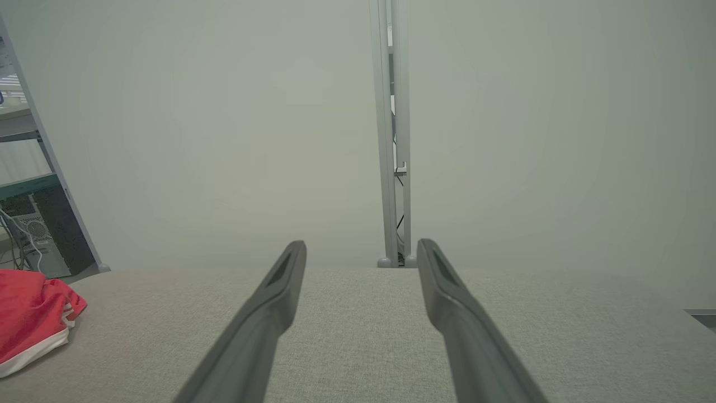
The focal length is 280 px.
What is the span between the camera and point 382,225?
724 mm

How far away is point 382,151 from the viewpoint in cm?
66.5

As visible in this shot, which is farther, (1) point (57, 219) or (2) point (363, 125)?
(1) point (57, 219)

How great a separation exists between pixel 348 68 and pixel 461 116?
27.6 cm

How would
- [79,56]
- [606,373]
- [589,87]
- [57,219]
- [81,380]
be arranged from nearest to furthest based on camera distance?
[606,373] < [81,380] < [589,87] < [79,56] < [57,219]

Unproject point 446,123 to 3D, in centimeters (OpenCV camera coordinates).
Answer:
(20.3, -22.8, 62.2)

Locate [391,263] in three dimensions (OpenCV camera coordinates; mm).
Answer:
(96, 110, 758)

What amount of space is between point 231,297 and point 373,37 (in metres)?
0.585

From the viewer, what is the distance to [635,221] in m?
0.607

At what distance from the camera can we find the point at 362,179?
689 mm

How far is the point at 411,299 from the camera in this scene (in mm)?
377

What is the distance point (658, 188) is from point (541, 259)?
11.14 inches

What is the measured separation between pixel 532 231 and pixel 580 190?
0.439 ft

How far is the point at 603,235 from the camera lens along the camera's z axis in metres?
0.633

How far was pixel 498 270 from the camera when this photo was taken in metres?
0.442

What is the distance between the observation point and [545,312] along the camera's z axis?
0.331m

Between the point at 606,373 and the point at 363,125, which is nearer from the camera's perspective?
the point at 606,373

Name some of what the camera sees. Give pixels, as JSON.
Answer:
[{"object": "rack", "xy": [22, 184]}]
